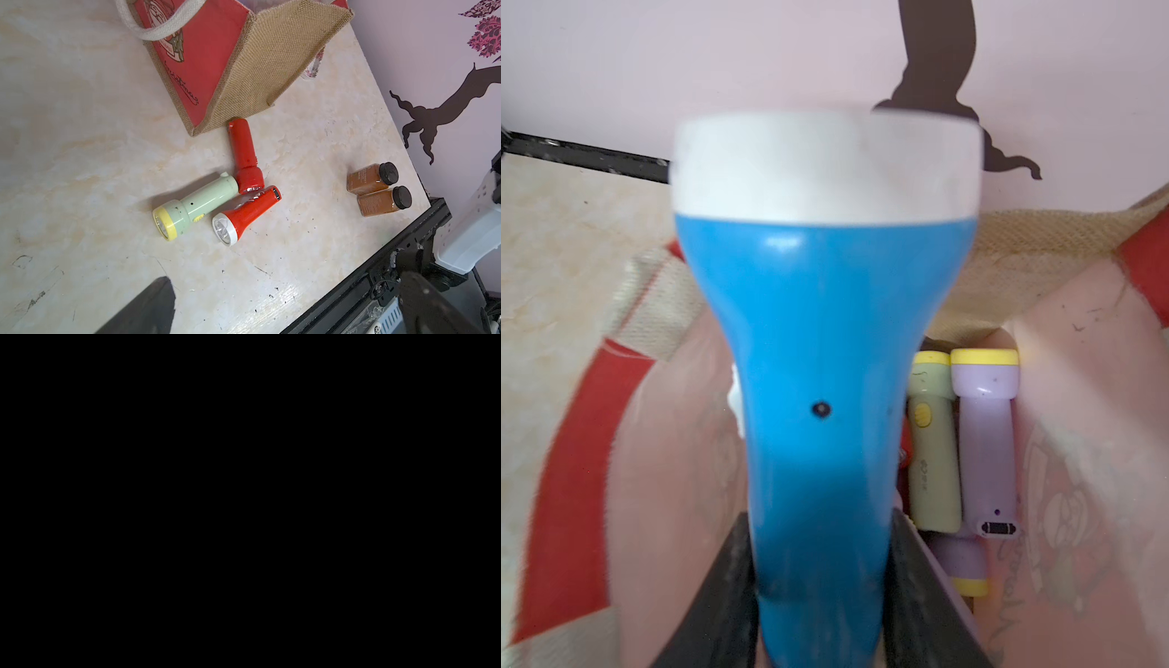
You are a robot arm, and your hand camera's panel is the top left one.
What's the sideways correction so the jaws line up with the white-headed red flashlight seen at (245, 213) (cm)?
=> Something like 5.9 cm to the left.
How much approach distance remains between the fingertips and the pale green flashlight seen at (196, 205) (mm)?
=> That'd be 215 mm.
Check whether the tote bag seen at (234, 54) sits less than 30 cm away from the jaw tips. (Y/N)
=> Y
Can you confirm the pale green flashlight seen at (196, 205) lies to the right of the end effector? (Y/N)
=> N
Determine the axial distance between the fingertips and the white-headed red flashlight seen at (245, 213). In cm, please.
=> The white-headed red flashlight seen at (245, 213) is 23.6 cm ahead.
